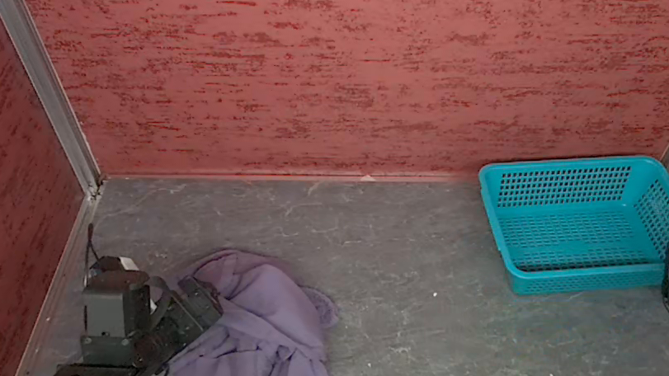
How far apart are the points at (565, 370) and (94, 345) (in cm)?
72.1
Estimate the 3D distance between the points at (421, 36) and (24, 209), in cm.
74.5
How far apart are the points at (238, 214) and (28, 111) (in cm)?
41.2
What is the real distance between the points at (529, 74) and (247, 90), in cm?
51.0
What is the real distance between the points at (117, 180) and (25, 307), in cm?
32.7
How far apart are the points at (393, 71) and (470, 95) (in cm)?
15.6
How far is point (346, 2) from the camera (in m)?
0.961
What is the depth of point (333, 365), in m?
0.970
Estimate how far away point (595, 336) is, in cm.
101.5
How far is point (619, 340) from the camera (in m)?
1.009
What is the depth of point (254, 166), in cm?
126.1
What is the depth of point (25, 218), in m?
1.040
